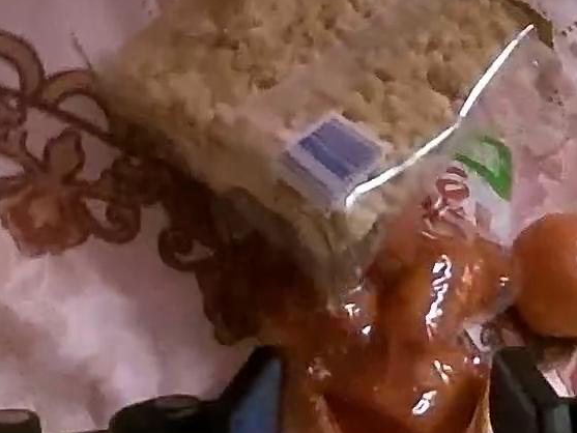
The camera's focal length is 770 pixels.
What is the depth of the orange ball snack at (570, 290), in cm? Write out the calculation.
Real span ≈ 3.3 cm
Endpoints: (570, 213), (570, 337)
Span in the image = 337 − 213 = 124 px
Depth = focal length × real span ÷ span in the image = 770 × 3.3 ÷ 124 = 20.5 cm
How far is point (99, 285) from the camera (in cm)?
15.7
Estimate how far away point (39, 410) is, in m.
0.132
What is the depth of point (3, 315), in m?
0.137
